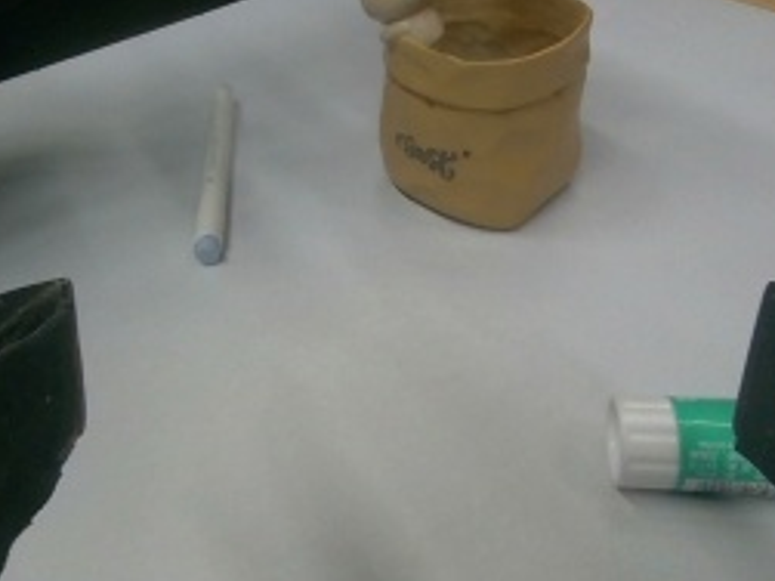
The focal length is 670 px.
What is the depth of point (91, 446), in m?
0.228
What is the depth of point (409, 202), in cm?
30.1
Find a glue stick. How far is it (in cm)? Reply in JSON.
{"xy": [674, 452], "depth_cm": 17.4}
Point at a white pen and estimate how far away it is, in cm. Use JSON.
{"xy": [214, 199], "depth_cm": 30.9}
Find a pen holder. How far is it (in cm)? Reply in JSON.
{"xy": [483, 91], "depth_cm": 23.3}
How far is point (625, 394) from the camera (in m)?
0.213
